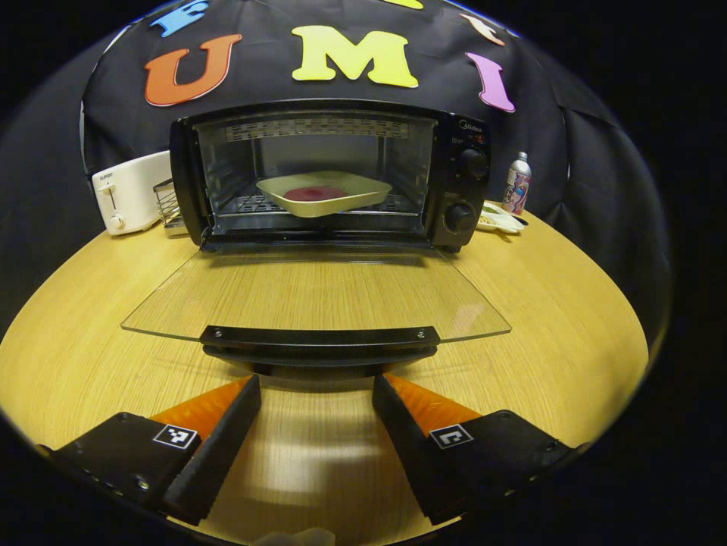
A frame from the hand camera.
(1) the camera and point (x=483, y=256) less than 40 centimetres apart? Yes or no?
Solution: yes
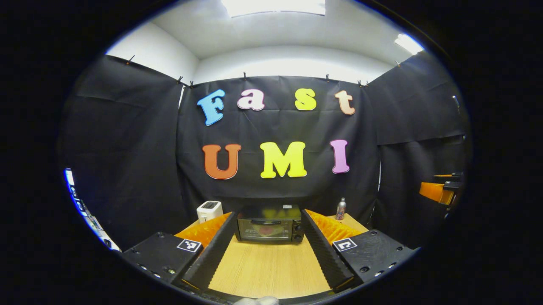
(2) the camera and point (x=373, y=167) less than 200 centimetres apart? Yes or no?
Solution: yes
